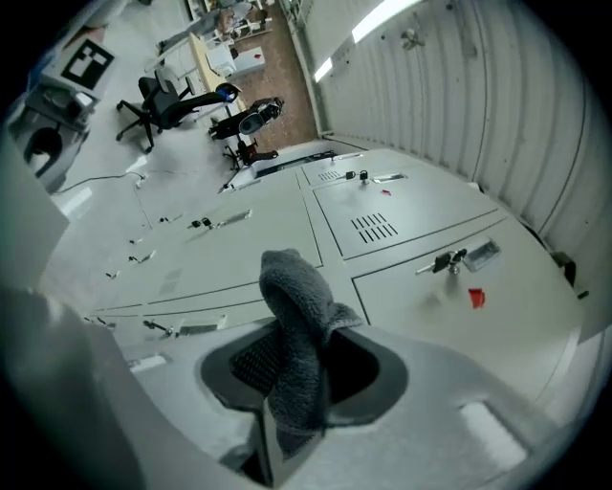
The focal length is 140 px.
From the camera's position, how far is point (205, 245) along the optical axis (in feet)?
1.075

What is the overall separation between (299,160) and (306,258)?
4.298 metres

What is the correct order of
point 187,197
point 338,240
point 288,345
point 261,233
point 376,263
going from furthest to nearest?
point 187,197 → point 261,233 → point 338,240 → point 376,263 → point 288,345

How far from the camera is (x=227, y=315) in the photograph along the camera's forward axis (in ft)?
0.592

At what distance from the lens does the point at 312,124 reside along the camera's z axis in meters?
3.948

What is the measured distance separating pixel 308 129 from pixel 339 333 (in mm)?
5531

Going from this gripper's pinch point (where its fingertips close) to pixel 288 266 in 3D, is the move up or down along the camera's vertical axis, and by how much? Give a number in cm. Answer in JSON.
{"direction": "up", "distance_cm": 3.9}

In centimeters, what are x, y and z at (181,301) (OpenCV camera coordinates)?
(-24.1, 10.9, 21.4)

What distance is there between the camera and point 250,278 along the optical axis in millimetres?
220

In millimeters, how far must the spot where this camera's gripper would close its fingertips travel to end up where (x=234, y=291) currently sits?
149

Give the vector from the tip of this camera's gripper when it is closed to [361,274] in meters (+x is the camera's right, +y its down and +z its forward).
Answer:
(0.080, -0.015, 0.076)

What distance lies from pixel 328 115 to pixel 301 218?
522.9 cm

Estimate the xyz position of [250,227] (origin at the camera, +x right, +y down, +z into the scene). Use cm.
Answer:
(-13.6, -4.3, 33.0)

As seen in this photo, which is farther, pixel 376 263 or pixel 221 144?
pixel 221 144

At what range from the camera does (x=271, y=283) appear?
93 millimetres

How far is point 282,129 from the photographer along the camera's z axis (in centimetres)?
386.8

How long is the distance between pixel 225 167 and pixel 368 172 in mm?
3420

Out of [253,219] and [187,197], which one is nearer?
[253,219]

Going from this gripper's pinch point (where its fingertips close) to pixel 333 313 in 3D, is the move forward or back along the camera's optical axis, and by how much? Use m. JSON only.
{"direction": "back", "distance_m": 0.018}

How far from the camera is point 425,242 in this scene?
189 mm

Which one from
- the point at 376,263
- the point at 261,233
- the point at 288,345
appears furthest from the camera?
the point at 261,233

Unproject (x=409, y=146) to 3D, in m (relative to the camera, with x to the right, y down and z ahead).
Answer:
(1.387, -1.331, 1.479)

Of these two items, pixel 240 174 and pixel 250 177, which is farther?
pixel 250 177

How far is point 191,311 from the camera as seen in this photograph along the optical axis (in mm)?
197

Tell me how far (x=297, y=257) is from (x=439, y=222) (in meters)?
0.276

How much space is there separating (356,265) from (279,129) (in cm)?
531.0

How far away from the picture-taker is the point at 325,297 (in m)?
0.090
